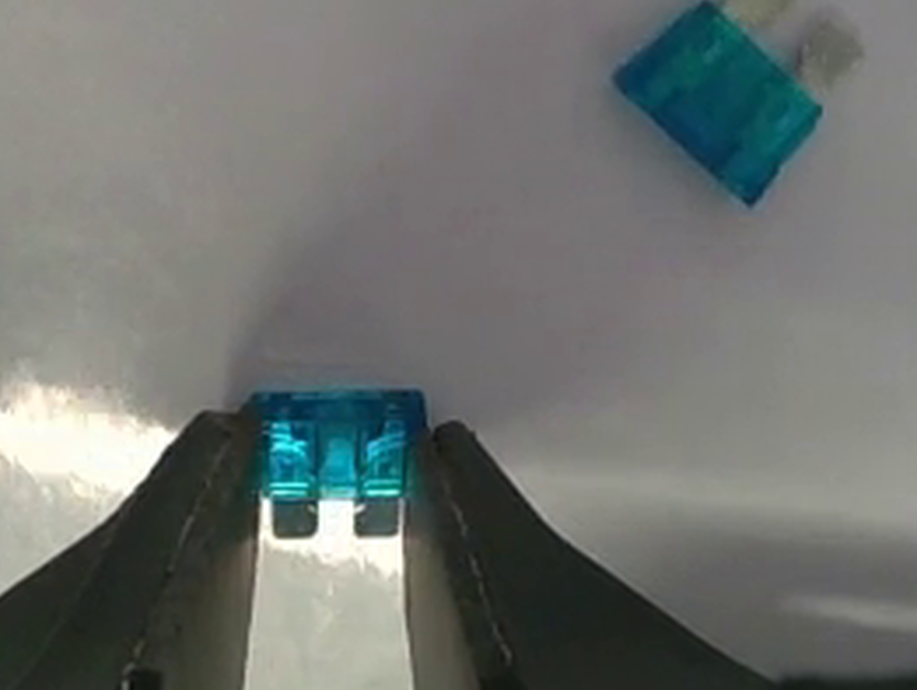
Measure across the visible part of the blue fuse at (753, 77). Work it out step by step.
Real span ≈ 1.7 cm
Edge pixels: (683, 14), (810, 129)
Apparent span = √((810 - 683)² + (129 - 14)²) = 171 px
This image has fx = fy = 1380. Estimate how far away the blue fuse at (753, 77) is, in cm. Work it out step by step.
Depth = focal length · real span / apparent span = 1380 · 1.7 / 171 = 13.7 cm
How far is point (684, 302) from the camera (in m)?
0.146
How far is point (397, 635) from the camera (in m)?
0.163
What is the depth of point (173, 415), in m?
0.152
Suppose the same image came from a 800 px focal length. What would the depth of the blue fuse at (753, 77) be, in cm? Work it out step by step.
Depth = focal length · real span / apparent span = 800 · 1.7 / 171 = 8.0 cm
